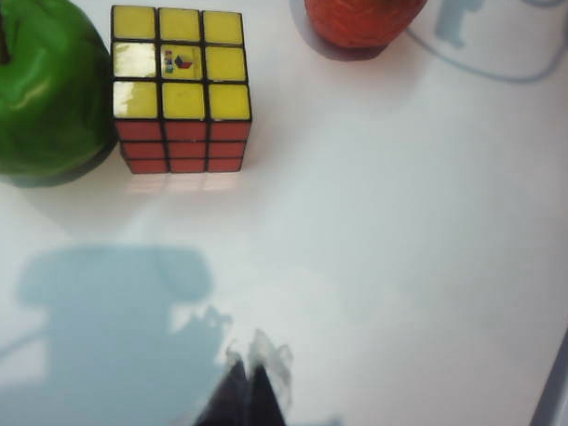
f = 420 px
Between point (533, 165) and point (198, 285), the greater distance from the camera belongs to point (533, 165).
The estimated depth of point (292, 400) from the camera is 207 millimetres.
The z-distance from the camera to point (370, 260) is 236 millimetres.
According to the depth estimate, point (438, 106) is 275 millimetres from the camera.
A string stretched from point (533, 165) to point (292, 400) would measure 213 millimetres.
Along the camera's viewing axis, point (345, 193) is 244 millimetres out.
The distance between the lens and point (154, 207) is 220 millimetres.
